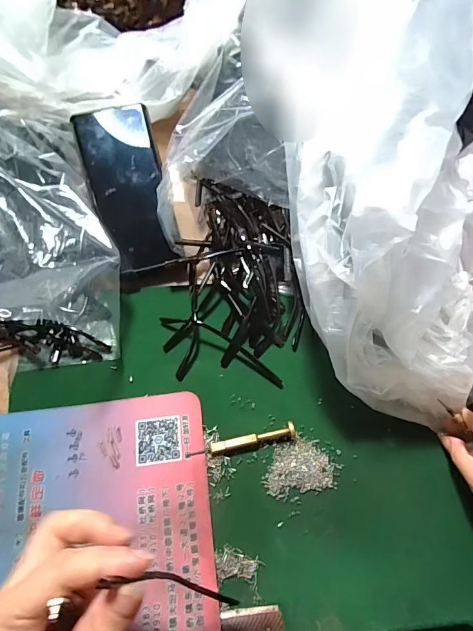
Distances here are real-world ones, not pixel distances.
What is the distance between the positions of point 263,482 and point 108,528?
15.6 centimetres

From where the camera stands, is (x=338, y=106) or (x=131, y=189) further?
(x=131, y=189)

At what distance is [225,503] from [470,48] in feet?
1.235

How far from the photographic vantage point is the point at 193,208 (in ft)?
1.334

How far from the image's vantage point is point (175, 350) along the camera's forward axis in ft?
1.211

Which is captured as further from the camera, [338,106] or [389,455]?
[389,455]

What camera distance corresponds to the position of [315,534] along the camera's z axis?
0.304 metres

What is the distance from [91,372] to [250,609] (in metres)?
0.239

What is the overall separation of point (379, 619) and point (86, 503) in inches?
9.77

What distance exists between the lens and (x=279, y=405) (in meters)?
0.348

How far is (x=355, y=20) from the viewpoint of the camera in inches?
12.08

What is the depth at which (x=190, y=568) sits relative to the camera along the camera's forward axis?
289 millimetres

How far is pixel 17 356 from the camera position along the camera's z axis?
0.367 meters

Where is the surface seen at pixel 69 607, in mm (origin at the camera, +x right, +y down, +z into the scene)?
(-78, 136, 173)

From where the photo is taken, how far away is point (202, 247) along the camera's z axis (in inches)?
15.58

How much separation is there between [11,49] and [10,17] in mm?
25

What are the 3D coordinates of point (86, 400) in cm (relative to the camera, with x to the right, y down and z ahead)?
(-13.7, 7.8, 34.9)

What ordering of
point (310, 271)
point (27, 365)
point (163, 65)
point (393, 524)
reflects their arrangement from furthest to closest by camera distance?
point (163, 65)
point (27, 365)
point (393, 524)
point (310, 271)

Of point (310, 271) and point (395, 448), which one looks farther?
point (395, 448)

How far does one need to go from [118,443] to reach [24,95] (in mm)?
366

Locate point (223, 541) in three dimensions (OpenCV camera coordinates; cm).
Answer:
(-1.0, 18.3, 29.9)

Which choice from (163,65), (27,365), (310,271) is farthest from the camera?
(163,65)

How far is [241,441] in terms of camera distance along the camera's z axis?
32.7 centimetres
